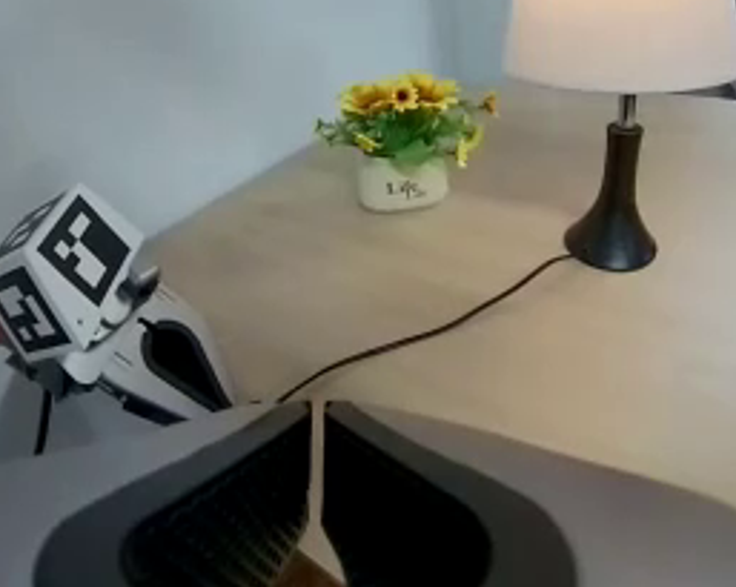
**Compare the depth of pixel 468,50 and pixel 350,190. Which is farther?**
pixel 468,50

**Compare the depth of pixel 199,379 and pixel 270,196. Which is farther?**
pixel 270,196

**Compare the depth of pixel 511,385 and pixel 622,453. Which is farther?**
pixel 511,385

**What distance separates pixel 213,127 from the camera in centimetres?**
64

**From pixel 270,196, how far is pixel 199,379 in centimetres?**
41

